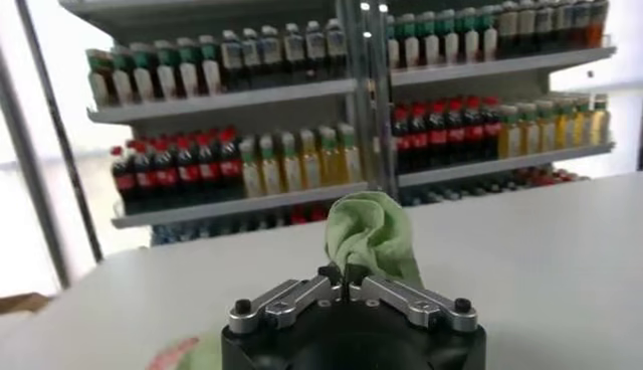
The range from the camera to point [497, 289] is 0.381 meters.
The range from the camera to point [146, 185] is 1.121 meters.
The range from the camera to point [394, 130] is 1.081 meters.
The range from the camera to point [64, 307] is 0.453 meters.
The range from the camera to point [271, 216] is 1.373 meters.
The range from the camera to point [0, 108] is 1.578 meters.
